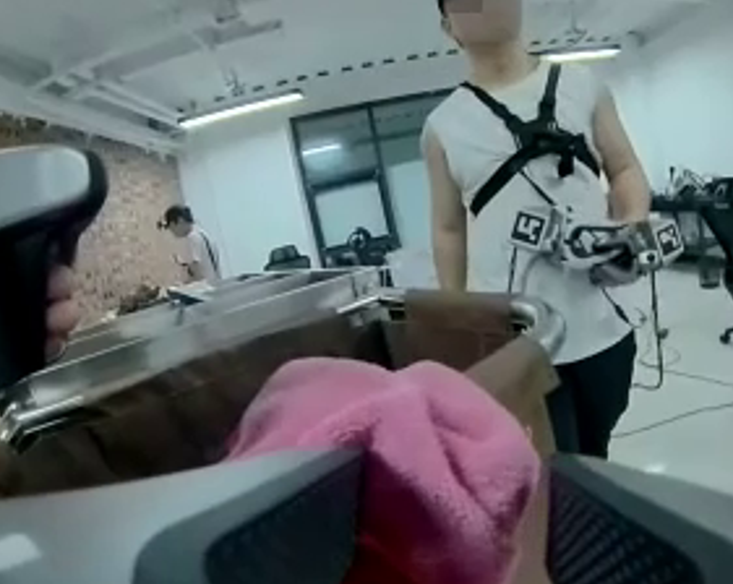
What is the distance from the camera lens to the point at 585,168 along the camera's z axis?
2.260 feet

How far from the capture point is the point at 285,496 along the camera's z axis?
0.265 ft

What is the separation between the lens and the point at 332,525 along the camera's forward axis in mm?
102

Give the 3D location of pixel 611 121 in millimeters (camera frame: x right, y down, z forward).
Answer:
(523, -369, 692)

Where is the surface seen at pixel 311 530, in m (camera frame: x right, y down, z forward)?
(-0.015, 0.057, 0.092)

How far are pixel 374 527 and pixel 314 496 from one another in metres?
0.041

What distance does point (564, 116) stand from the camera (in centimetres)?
68.4

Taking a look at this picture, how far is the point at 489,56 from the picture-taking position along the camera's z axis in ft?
2.370

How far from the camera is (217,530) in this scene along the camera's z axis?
0.065 m

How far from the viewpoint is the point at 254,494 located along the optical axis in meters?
0.079

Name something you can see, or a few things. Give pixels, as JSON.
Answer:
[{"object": "cloth", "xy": [403, 509]}]

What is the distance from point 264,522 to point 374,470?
0.156 ft

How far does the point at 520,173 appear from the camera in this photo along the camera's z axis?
0.718 m
